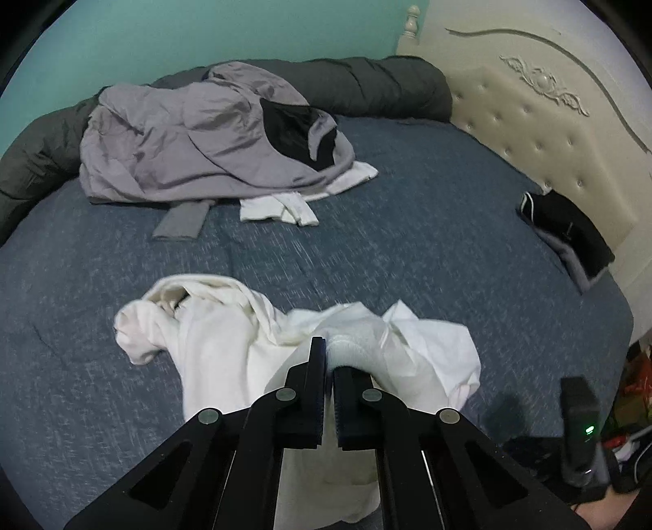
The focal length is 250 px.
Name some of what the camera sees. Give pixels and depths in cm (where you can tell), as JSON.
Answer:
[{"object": "crumpled white garment", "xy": [227, 338], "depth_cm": 19.3}, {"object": "grey strip", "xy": [181, 221], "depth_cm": 33.3}, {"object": "dark rolled duvet", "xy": [366, 85], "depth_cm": 63.7}, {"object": "cream headboard", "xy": [550, 135]}, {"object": "blue bedspread", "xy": [407, 252], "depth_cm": 36.8}]

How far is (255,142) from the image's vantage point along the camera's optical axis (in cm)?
40.1

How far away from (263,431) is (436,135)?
0.934 m

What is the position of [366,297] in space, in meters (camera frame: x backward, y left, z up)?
(-0.309, -0.049, -0.023)

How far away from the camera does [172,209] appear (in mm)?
349

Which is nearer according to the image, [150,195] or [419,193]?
[150,195]

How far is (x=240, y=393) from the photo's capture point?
0.564 feet

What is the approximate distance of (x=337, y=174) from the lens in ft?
1.406

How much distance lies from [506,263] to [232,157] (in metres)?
0.538

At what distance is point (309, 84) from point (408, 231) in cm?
56.4

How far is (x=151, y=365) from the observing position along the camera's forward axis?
21.2 cm

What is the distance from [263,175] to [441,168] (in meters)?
0.461

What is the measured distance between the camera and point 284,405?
0.073m

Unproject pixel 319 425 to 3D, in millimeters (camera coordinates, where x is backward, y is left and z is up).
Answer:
(-70, 2, -46)

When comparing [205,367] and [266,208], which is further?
[266,208]

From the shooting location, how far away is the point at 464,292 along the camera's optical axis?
13.40 inches

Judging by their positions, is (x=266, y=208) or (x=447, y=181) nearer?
(x=266, y=208)

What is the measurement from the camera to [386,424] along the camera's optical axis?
0.208 feet
